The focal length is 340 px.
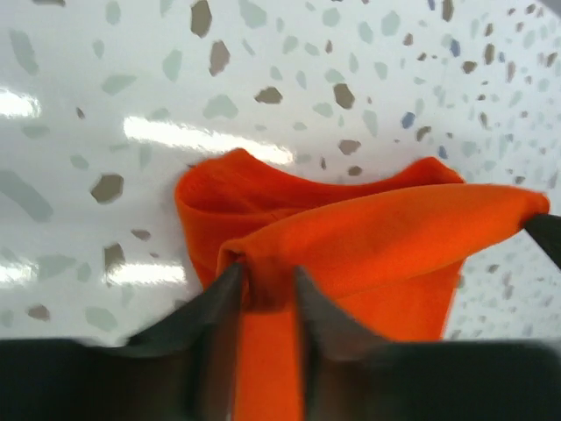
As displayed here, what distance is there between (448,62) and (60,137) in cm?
30.3

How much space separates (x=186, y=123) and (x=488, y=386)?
0.671ft

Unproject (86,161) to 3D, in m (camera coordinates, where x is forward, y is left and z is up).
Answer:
(0.185, 0.109, 0.028)

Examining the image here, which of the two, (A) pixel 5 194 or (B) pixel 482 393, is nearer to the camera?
(B) pixel 482 393

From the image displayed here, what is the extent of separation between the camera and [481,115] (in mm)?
336

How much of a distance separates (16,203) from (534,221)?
0.982ft

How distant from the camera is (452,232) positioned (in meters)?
0.193

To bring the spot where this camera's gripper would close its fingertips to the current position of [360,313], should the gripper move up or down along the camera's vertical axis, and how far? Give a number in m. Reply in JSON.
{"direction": "down", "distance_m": 0.054}

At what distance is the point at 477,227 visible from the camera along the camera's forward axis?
0.199 metres

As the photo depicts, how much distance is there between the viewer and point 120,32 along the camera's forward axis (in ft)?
0.592

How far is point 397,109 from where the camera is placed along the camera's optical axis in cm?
28.2

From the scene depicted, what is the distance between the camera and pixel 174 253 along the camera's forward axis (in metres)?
0.219

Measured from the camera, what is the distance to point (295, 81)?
0.234 m

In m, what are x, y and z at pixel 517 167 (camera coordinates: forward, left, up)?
(0.384, -0.263, 0.052)

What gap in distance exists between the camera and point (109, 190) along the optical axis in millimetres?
194

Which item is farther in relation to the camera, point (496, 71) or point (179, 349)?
point (496, 71)

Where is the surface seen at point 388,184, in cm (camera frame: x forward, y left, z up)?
(28.9, -8.7, 2.4)

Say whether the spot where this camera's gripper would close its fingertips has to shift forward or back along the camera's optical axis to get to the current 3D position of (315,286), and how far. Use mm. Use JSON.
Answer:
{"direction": "back", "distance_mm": 37}

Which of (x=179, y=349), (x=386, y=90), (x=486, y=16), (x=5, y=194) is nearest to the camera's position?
(x=179, y=349)

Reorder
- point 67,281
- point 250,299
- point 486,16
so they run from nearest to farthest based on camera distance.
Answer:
1. point 250,299
2. point 67,281
3. point 486,16

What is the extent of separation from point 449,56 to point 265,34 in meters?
0.178

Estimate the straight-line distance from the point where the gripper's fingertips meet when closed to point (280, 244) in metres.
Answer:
0.019

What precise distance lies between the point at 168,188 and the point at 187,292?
7.1 cm

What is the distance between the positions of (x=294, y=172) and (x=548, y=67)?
1.099ft

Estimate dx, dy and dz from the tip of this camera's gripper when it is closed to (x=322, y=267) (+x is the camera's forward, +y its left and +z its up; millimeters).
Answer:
(20, -26, -2)

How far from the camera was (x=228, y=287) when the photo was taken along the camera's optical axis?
4.34 inches

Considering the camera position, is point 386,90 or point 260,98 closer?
point 260,98
